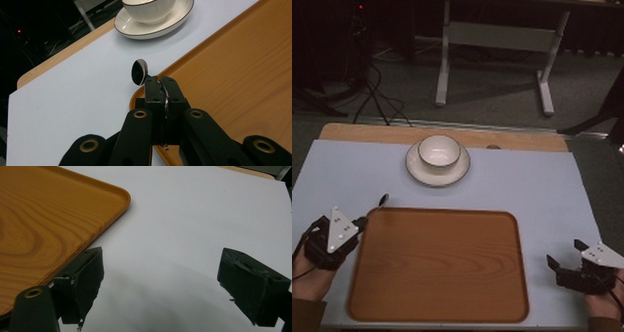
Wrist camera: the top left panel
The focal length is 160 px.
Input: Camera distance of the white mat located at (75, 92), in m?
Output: about 0.307 metres
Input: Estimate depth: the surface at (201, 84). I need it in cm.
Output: about 23.2 centimetres
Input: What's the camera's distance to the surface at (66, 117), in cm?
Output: about 27.1 centimetres
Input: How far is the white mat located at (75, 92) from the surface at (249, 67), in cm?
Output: about 30.4 centimetres
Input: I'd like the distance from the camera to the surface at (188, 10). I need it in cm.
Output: about 32.4 centimetres
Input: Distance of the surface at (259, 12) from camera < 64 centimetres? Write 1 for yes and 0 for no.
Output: 1
